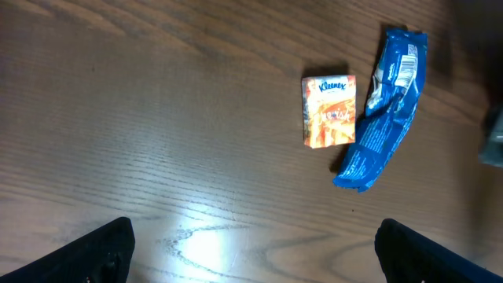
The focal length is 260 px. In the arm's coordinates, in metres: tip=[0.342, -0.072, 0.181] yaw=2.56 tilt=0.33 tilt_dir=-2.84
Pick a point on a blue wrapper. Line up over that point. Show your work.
Blue wrapper: pixel (401, 71)
Where the gripper would land: (214, 138)
Offset right in the picture ≈ 0.197 m
Offset up in the picture ≈ 0.075 m
Picture right, in the arm's axes = (cos(yaw), sin(yaw)) = (cos(2.56), sin(2.56)) = (-0.836, 0.549)
Picture up, in the arm's axes = (-sin(yaw), cos(yaw)) = (-0.549, -0.836)
Move = offset right * picture right + offset up * picture up = 0.197 * (-0.836, 0.549) + 0.075 * (-0.549, -0.836) = (-0.206, 0.045) m
New position = tip + move = (0.342, -0.072) + (-0.206, 0.045) = (0.136, -0.027) m
Length of the move = sqrt((-0.206)^2 + 0.045^2) = 0.211 m
Lined up before moving (within 0.02 m)? 0.211 >= 0.02, so no
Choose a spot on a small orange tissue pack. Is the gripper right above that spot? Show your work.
Small orange tissue pack: pixel (328, 91)
Where the gripper would land: (214, 138)
Offset right in the picture ≈ 0.115 m
Offset up in the picture ≈ 0.051 m
Picture right, in the arm's axes = (cos(yaw), sin(yaw)) = (cos(2.56), sin(2.56)) = (-0.836, 0.549)
Picture up, in the arm's axes = (-sin(yaw), cos(yaw)) = (-0.549, -0.836)
Move = offset right * picture right + offset up * picture up = 0.115 * (-0.836, 0.549) + 0.051 * (-0.549, -0.836) = (-0.124, 0.020) m
New position = tip + move = (0.342, -0.072) + (-0.124, 0.020) = (0.218, -0.052) m
Length of the move = sqrt((-0.124)^2 + 0.020^2) = 0.126 m
Lined up (within 0.02 m)? 0.126 >= 0.02, so no
